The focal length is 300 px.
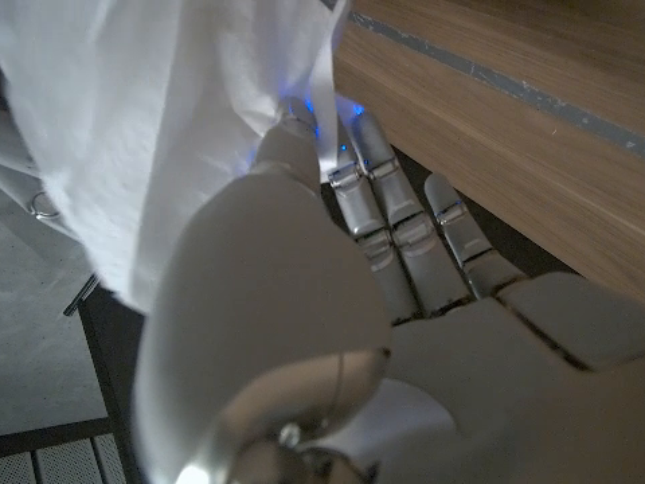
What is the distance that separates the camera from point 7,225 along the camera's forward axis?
0.880 meters

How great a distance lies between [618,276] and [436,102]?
31.2cm

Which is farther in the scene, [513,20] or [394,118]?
[394,118]

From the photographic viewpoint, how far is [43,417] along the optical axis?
4.249ft

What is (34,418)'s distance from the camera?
1.274 meters

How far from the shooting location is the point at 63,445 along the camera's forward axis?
1319 millimetres

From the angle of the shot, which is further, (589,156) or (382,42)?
(382,42)

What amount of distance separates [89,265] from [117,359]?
1.273 feet

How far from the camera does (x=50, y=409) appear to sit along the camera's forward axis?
1291 millimetres

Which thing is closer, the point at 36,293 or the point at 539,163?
the point at 539,163

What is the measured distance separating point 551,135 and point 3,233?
1209mm

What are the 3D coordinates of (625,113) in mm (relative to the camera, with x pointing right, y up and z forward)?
(230, 90, 203)

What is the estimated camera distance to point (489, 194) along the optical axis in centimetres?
44.6

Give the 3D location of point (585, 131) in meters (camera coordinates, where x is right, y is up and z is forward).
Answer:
(0.232, 0.090, 0.240)

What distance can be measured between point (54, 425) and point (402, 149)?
169.3 centimetres

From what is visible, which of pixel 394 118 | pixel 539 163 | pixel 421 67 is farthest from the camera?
pixel 394 118

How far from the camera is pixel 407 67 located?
1.244 feet

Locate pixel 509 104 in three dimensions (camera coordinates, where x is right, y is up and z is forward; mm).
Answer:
(191, 129, 286)

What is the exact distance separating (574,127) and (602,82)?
0.049m

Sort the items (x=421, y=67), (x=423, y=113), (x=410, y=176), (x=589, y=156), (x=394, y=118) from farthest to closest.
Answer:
(x=410, y=176) > (x=394, y=118) > (x=423, y=113) > (x=421, y=67) > (x=589, y=156)

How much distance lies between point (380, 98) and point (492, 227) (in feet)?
0.908

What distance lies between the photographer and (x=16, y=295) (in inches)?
38.86

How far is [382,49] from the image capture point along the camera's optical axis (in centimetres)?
39.3
